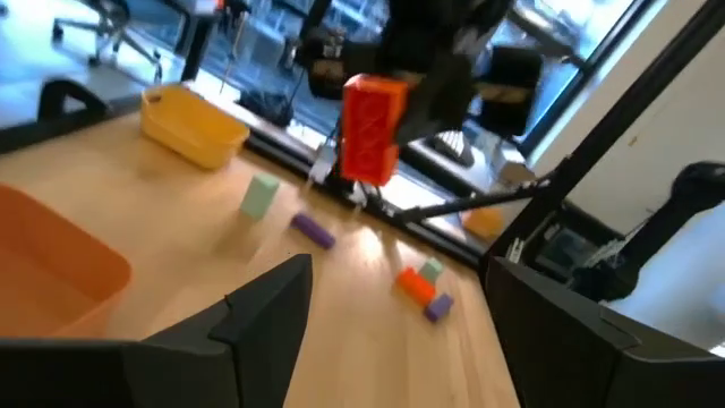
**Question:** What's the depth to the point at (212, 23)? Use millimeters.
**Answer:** Around 1955 mm.

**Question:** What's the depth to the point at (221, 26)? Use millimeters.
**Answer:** Around 2050 mm.

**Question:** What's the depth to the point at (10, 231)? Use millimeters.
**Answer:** Around 314 mm.

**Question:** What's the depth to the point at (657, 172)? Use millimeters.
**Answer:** Around 2924 mm.

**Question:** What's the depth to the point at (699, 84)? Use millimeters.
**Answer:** Around 2568 mm.

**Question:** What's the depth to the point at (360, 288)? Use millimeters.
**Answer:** Around 546 mm.

